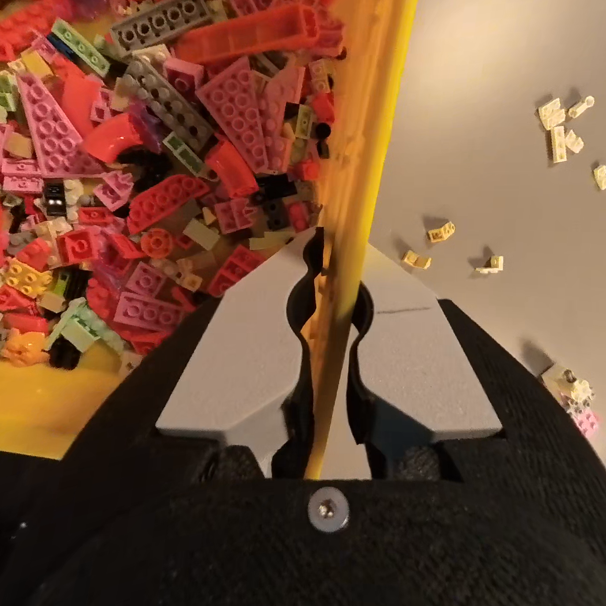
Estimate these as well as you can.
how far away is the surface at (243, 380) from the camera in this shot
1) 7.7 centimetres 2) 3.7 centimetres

1)

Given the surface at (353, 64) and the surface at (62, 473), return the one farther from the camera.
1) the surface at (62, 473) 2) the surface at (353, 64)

2)

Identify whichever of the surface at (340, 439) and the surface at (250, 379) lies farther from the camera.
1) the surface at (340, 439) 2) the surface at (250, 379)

1)

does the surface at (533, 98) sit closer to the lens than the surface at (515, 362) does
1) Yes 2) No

2)

